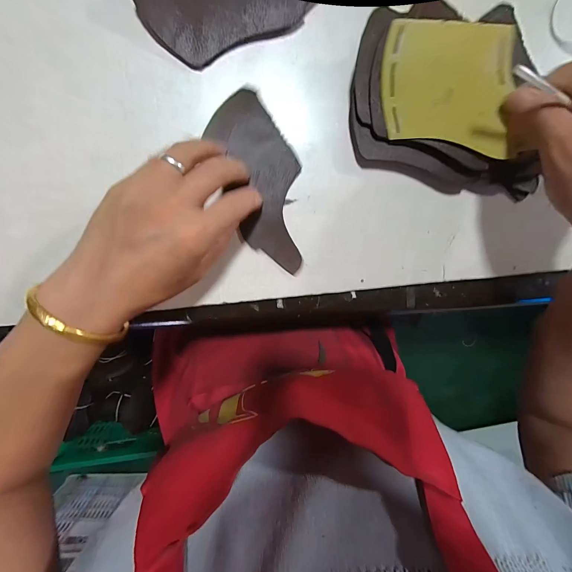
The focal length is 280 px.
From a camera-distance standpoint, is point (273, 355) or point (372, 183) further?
point (273, 355)

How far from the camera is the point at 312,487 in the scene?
0.172 metres

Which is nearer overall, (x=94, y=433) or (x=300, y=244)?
(x=300, y=244)

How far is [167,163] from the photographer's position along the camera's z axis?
0.193 meters

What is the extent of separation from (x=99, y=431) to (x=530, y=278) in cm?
114.6

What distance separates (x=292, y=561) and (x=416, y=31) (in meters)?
0.339

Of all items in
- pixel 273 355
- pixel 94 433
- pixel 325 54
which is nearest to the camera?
pixel 325 54

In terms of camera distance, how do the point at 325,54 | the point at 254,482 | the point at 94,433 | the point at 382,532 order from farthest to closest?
1. the point at 94,433
2. the point at 325,54
3. the point at 254,482
4. the point at 382,532

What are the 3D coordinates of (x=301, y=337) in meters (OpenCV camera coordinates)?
(0.019, 0.064, 0.351)

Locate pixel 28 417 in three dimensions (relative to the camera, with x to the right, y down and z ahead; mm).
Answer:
(-172, 88, 190)

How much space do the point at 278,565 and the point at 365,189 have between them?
266mm

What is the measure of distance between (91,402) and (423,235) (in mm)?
1054

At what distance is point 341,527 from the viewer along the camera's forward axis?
0.162 metres

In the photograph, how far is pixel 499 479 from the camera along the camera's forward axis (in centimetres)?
18.9

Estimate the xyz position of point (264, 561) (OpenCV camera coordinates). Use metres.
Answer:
(-0.011, 0.147, 0.152)

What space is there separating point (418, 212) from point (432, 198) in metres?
0.016

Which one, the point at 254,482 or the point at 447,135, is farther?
the point at 447,135

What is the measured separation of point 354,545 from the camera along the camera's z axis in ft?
0.514

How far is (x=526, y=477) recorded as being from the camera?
0.202 m

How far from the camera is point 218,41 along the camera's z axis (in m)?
0.228

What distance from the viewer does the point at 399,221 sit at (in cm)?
26.2

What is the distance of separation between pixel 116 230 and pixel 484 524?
27.4 centimetres

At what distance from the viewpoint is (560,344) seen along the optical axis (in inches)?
9.40
